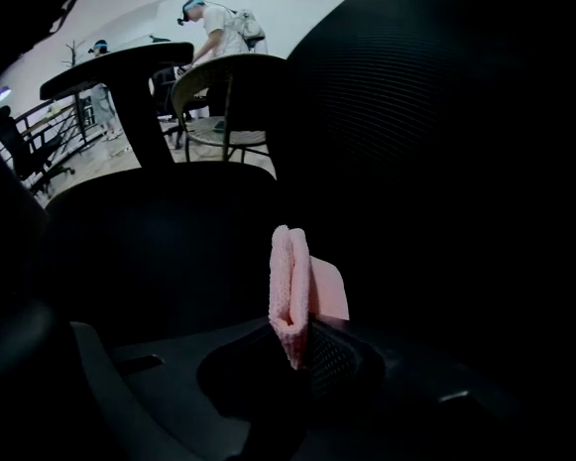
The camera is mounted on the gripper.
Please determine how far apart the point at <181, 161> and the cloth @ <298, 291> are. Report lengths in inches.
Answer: 56.7 inches
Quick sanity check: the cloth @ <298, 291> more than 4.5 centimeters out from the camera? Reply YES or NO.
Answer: YES
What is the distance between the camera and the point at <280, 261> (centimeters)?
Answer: 9.8 centimeters
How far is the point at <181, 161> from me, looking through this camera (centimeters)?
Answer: 104.5 centimeters
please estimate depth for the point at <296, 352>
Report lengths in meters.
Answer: 0.078 meters
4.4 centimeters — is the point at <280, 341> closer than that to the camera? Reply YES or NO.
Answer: NO
